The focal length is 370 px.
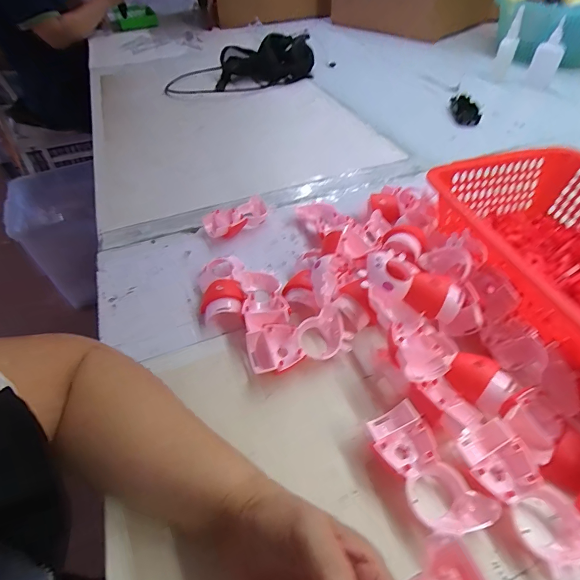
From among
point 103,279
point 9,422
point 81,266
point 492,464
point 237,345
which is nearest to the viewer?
point 9,422

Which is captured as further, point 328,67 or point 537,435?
point 328,67

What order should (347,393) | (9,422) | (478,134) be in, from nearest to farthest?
(9,422) < (347,393) < (478,134)

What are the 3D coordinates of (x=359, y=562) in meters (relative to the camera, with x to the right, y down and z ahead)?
(0.040, 0.157, 0.213)

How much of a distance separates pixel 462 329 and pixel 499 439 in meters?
0.114

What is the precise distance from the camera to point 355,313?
396mm

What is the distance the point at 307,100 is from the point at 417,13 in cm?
100.4

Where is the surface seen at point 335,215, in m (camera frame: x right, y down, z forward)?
(0.064, -0.105, 0.519)

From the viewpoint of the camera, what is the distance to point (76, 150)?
6.316 ft

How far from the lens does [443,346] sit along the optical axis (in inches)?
14.93

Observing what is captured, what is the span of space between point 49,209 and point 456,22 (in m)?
1.631

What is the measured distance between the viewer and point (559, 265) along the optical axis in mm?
434

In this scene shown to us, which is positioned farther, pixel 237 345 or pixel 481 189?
pixel 481 189

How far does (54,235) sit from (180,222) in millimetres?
825

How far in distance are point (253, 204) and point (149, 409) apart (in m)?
0.361

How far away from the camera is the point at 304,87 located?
0.939 meters

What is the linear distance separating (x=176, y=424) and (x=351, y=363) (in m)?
0.180

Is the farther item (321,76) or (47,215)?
(47,215)

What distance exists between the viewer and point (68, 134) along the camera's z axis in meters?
1.555

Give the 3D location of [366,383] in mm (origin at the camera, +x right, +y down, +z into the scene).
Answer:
(76, 93, 369)

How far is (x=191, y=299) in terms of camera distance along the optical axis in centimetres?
45.5

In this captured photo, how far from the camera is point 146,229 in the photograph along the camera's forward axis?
0.552 m

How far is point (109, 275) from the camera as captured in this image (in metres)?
0.490
